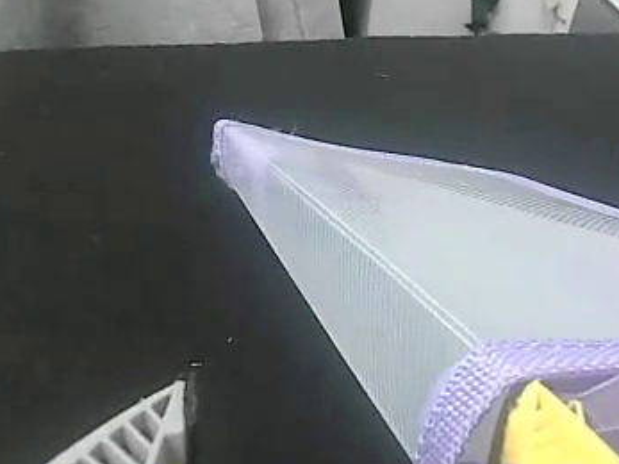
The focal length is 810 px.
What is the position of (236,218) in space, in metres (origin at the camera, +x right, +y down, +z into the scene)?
(-0.031, -0.006, 0.337)

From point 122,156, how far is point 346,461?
7.38 inches

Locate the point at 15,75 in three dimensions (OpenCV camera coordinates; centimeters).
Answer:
(-15.2, -8.1, 42.0)

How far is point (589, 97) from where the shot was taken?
0.419 meters

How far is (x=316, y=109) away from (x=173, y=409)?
301mm

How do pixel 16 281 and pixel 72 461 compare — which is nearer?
pixel 72 461

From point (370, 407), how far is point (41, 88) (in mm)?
251

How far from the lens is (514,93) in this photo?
42.1cm

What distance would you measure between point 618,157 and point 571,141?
2.2 centimetres

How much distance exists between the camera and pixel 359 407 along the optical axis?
264mm

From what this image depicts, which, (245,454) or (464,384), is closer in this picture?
(464,384)

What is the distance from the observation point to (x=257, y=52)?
446 millimetres

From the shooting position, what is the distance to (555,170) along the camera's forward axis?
1.212 ft

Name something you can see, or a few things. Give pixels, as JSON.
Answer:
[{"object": "pouch", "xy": [475, 254]}]

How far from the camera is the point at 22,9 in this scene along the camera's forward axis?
21.84 inches

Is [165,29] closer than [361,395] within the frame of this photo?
No

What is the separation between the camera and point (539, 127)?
0.397 metres

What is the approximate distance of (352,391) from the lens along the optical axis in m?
0.269
